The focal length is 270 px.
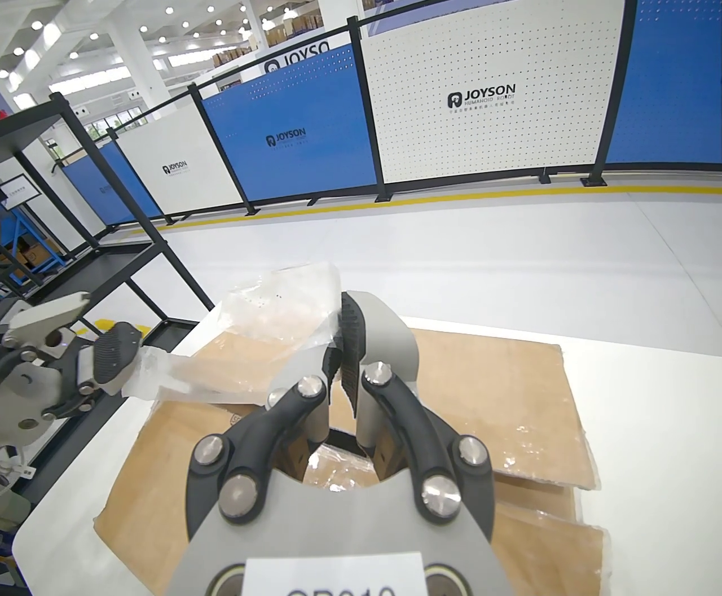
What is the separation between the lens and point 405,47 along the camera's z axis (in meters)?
1.52

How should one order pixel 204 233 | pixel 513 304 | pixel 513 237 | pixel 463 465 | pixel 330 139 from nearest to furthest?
1. pixel 463 465
2. pixel 513 304
3. pixel 513 237
4. pixel 330 139
5. pixel 204 233

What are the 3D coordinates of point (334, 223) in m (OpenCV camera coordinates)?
(-0.149, -0.531, 2.082)

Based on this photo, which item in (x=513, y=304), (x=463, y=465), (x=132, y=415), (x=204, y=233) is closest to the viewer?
(x=463, y=465)

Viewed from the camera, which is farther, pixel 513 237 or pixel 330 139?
pixel 330 139

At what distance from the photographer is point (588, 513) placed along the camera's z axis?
240mm

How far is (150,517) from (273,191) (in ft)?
8.23

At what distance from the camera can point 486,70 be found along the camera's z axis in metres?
1.52

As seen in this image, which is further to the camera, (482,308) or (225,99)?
(225,99)

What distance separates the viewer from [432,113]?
173.2 centimetres

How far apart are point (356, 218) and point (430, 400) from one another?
6.544 feet

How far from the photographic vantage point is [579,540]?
0.385 feet

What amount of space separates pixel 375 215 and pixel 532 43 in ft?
4.44

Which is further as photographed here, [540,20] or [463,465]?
[540,20]

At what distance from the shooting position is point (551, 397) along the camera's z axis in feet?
0.58

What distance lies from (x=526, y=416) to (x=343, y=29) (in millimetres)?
2094

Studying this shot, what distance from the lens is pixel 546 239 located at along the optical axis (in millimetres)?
1443

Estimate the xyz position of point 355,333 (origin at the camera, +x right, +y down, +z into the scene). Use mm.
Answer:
(0, 15, 103)

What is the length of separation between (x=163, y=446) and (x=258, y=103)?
89.29 inches

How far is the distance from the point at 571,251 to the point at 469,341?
152.4cm

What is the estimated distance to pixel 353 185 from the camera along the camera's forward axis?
7.059 ft

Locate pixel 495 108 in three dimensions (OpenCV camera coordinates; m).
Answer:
(0.894, -1.176, 1.644)

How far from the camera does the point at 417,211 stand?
1972mm
